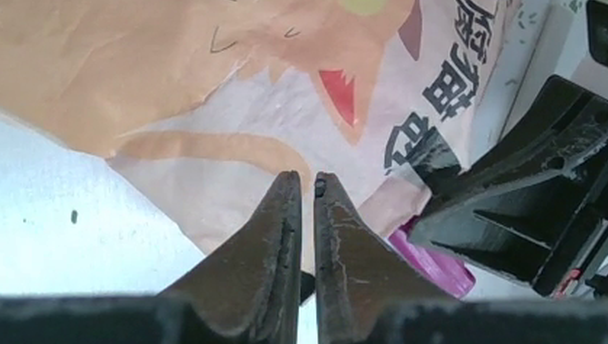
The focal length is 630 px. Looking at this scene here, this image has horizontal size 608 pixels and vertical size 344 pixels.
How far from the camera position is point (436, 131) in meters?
0.263

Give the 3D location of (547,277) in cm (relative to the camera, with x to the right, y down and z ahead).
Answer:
(12.1, 5.2, 31.3)

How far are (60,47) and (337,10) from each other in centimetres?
9.1

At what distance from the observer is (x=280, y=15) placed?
201mm

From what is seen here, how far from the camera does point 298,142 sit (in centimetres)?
23.0

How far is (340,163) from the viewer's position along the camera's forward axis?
0.244 meters

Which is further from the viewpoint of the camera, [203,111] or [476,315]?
[203,111]

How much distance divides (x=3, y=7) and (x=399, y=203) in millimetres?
179

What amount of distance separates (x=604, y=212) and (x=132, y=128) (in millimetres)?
228

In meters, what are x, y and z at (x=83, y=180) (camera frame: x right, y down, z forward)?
(-0.092, 0.003, 0.261)

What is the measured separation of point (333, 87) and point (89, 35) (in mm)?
87

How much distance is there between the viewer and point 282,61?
0.211 metres

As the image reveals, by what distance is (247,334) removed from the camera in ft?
0.147

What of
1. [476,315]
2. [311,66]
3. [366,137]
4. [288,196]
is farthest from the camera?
[366,137]

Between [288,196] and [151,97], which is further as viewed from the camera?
[151,97]

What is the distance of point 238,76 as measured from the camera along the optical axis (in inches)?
8.11

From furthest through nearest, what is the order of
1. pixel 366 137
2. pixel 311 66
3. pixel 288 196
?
1. pixel 366 137
2. pixel 311 66
3. pixel 288 196

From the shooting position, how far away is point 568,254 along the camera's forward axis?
1.010 feet

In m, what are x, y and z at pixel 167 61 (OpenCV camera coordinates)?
(-0.042, -0.034, 0.190)

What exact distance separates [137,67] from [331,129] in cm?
7.7

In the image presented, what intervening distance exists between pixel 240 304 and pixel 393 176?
19.7 cm

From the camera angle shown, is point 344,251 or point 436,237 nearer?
point 344,251

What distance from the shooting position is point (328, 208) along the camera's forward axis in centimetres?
11.6
